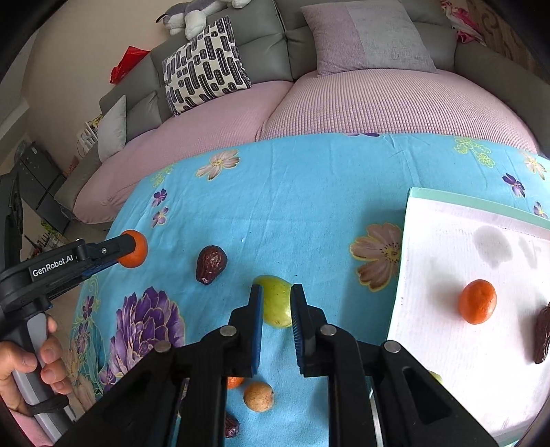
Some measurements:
- How far does the camera sit from the spot at pixel (304, 194)? (in inches)
= 10
- Tell me the distance from the camera to the spot at pixel (398, 261). (in inches)
= 7
- quick q: the spot at pixel (377, 215) farther from cam than the spot at pixel (244, 367)?
= yes
- So how far away from us is the spot at pixel (277, 68) in this picture? (in inches)
= 26
- Which is closer: the spot at pixel (106, 341), the spot at pixel (295, 121)?
= spot at pixel (106, 341)
- Estimate how far the spot at pixel (295, 121) lies from the spot at pixel (244, 367) in the physical scene. (in inches)
= 17
